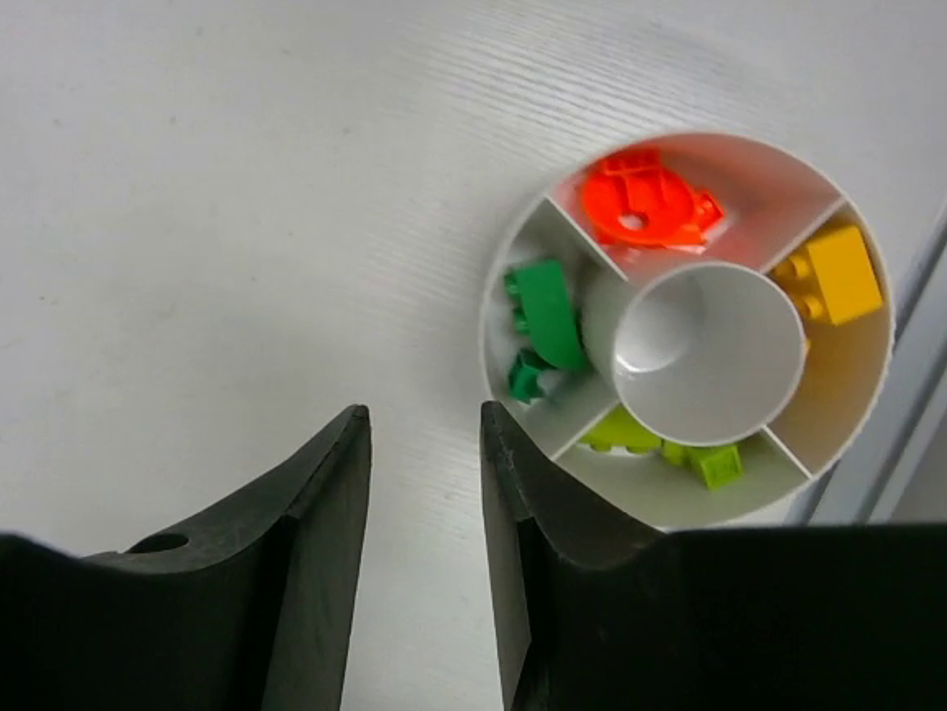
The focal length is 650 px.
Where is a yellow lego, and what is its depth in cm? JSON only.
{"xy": [829, 279], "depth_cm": 23.1}
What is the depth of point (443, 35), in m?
0.306
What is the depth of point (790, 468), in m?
0.251
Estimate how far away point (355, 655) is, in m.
0.373
